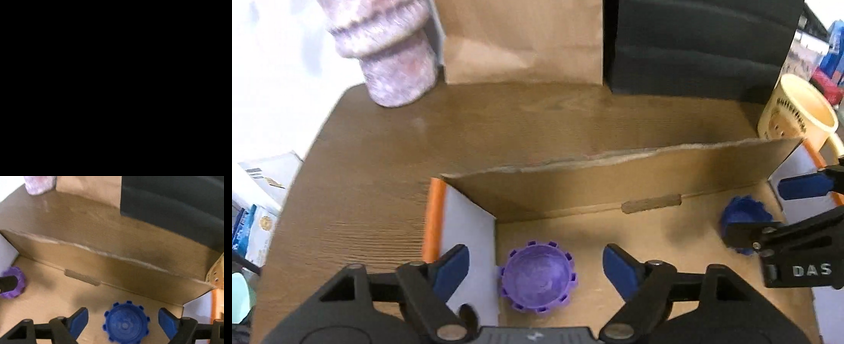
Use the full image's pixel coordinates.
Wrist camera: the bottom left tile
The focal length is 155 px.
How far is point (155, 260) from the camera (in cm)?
24.6
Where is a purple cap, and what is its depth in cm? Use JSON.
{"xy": [21, 285], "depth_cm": 19.2}
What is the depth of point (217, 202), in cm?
18.9
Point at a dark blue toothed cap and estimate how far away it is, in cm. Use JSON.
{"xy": [126, 328], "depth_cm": 16.9}
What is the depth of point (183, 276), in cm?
14.7
